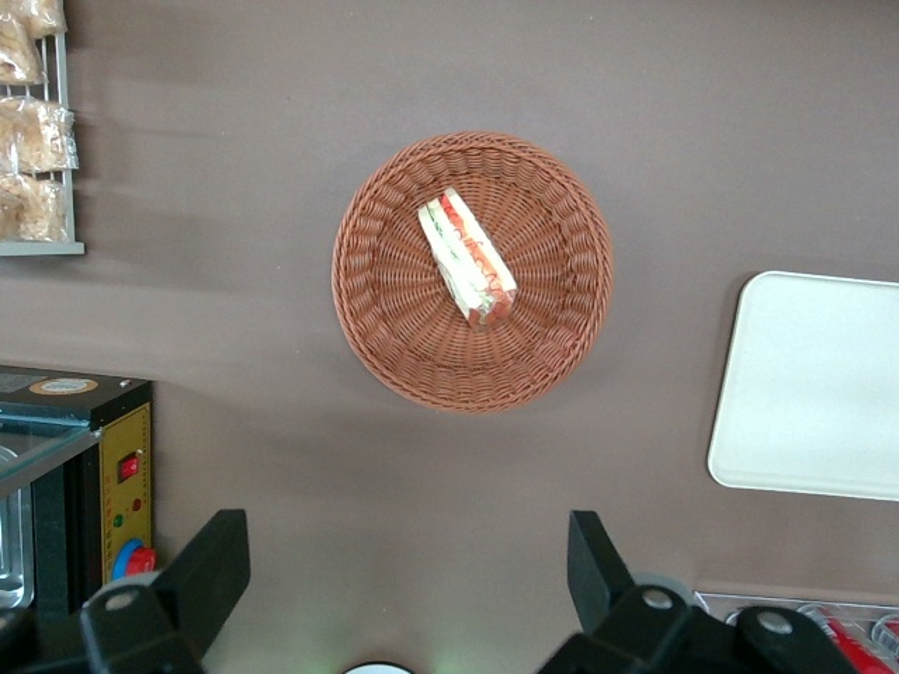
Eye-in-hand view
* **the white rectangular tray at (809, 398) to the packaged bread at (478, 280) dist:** 17.7 inches
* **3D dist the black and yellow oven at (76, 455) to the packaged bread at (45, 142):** 12.8 inches
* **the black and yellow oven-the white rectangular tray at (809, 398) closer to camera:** The black and yellow oven
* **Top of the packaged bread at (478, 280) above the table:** 5.3 inches
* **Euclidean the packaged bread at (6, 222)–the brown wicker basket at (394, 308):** 16.3 inches
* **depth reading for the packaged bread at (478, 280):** 19.7 inches
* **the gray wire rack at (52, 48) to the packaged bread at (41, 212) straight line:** 6.8 inches
